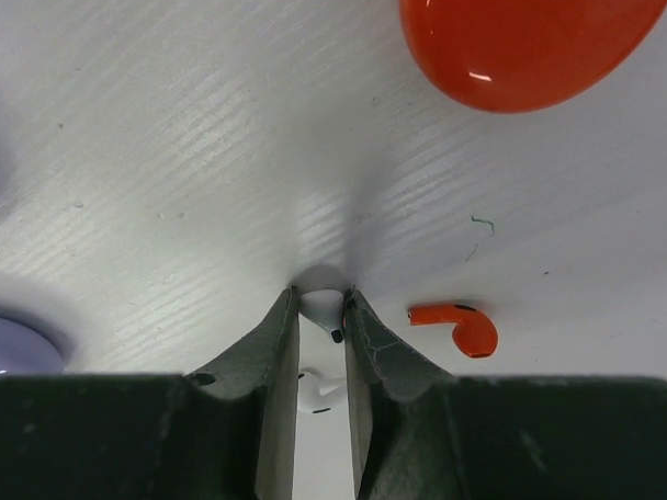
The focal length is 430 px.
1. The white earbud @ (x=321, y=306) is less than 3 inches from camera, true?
no
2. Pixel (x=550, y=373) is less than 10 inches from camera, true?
yes
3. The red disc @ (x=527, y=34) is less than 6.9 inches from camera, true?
yes
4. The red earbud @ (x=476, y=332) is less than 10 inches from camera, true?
yes
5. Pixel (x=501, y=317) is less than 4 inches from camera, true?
no
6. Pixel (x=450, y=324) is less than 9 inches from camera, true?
yes
